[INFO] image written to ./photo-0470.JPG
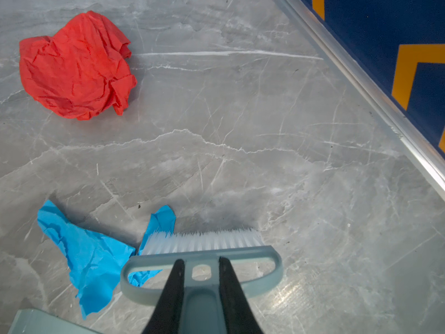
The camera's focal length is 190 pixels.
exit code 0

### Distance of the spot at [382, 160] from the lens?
Approximately 21.6 centimeters.

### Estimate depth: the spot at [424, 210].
Approximately 21.1 centimeters.

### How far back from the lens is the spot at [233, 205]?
Approximately 19.1 centimeters.

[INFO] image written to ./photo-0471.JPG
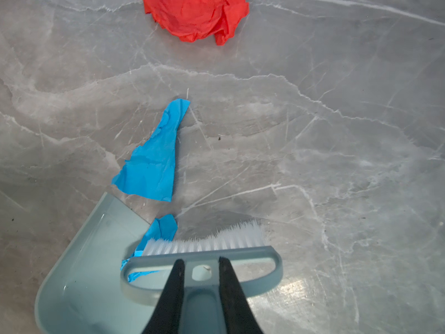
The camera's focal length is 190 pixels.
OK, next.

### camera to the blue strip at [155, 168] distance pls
Approximately 18.6 centimeters.

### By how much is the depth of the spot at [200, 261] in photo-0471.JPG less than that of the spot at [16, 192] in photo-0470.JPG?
8.0 centimeters.

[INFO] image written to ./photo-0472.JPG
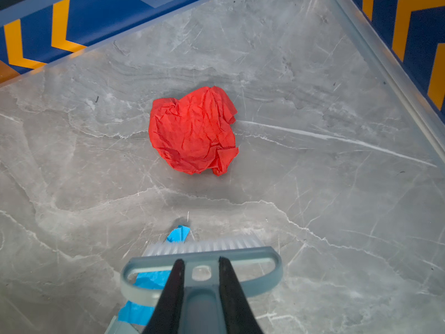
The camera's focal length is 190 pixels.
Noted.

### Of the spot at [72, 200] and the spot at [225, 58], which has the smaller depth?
The spot at [72, 200].

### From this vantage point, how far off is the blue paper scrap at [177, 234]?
Approximately 21.0 centimeters.

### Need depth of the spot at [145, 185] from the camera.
Approximately 23.5 centimeters.

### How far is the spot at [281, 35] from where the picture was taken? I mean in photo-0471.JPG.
Approximately 20.3 centimeters.

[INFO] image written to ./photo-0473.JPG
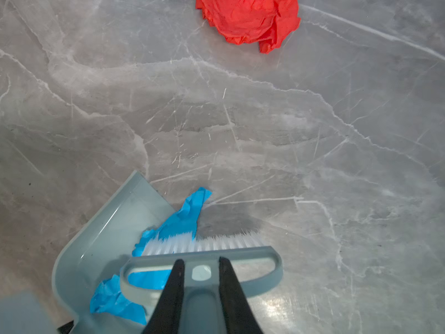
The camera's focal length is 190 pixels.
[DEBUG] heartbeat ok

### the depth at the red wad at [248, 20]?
Approximately 20.4 centimeters.

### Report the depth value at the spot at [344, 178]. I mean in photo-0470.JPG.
Approximately 20.8 centimeters.

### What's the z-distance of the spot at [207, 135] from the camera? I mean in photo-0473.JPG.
Approximately 19.8 centimeters.

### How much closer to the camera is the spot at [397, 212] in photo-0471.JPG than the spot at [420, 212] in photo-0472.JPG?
3.2 centimeters.

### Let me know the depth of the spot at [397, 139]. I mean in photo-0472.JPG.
Approximately 23.9 centimeters.

